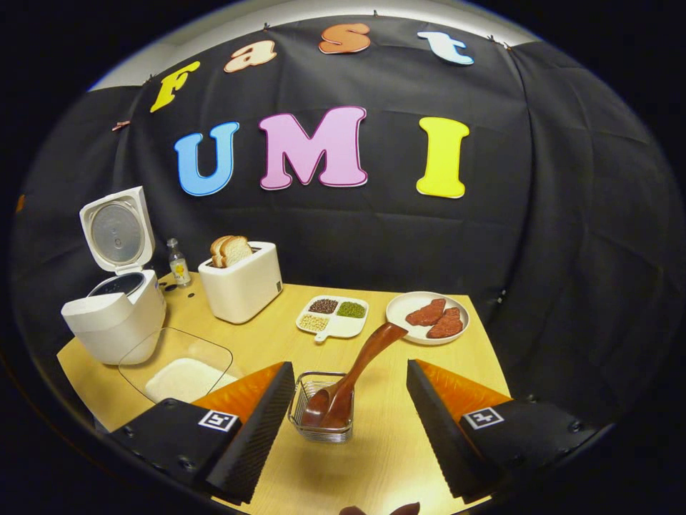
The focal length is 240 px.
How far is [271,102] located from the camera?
583 mm

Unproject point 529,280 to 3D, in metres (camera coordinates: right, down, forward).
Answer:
(0.634, 0.086, 0.585)

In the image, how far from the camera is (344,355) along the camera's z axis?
407 millimetres

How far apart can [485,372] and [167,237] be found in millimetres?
1172

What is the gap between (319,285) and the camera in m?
0.808

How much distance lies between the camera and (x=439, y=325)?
45.7 cm

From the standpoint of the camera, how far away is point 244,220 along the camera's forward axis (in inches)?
30.14

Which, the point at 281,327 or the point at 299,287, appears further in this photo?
the point at 299,287

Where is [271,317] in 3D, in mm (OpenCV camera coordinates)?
(-179, 171, 536)

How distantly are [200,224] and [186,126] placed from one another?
1.607 ft

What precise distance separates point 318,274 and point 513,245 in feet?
2.325

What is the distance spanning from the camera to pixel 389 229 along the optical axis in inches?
27.30

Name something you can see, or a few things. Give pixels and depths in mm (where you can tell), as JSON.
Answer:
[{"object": "wire chopstick holder", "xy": [324, 415]}, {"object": "white toaster", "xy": [241, 286], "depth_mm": 490}, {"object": "small bottle", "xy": [179, 263], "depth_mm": 655}, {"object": "wooden spoon", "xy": [356, 375], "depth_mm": 242}, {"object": "wooden table", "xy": [392, 429], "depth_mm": 234}]

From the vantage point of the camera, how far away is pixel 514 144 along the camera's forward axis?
19.80 inches

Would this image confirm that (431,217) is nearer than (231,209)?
Yes

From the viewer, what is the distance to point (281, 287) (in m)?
0.656

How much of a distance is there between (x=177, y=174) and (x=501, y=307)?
4.682ft
